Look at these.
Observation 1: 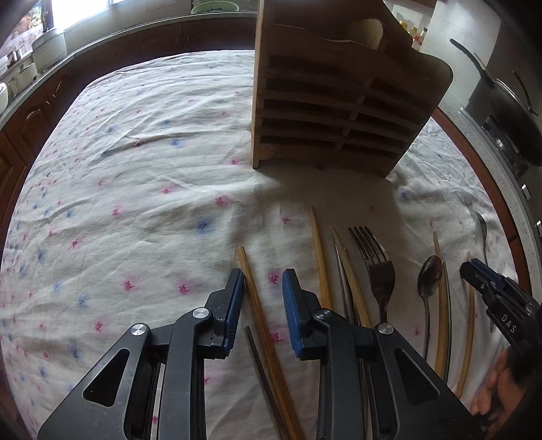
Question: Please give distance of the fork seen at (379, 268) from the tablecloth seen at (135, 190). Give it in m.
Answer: 0.195

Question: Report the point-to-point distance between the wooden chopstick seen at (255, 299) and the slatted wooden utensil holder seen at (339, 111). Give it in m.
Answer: 0.137

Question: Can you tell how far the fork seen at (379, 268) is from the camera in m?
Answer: 0.127

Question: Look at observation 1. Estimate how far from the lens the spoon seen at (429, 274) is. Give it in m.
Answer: 0.123

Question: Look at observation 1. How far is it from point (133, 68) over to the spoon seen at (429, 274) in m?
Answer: 0.563

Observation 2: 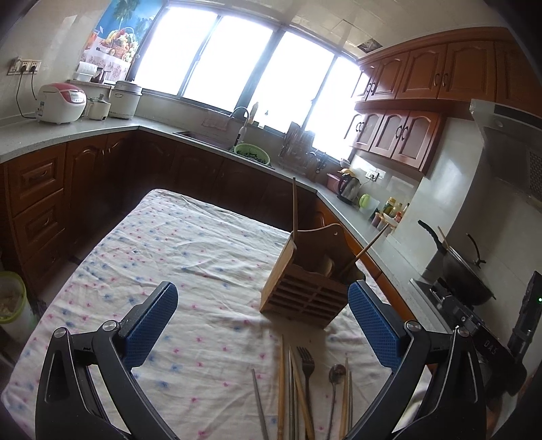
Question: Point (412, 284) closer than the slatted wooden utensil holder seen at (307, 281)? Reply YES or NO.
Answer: NO.

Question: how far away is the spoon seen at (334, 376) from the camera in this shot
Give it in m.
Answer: 0.254

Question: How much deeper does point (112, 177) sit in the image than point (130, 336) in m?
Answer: 1.086

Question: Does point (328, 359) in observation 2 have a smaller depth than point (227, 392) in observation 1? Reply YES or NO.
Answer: NO.

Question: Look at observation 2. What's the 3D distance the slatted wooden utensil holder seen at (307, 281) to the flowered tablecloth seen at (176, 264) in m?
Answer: 0.237

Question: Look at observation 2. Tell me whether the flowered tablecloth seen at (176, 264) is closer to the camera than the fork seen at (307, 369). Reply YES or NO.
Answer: NO.

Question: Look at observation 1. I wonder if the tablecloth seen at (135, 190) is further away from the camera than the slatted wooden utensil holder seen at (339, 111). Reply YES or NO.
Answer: YES.

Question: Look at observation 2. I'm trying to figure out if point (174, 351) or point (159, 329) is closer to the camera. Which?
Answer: point (159, 329)

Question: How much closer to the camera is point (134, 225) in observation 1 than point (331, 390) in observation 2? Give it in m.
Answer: 0.103

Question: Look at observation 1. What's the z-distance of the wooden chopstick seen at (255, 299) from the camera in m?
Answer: 0.119

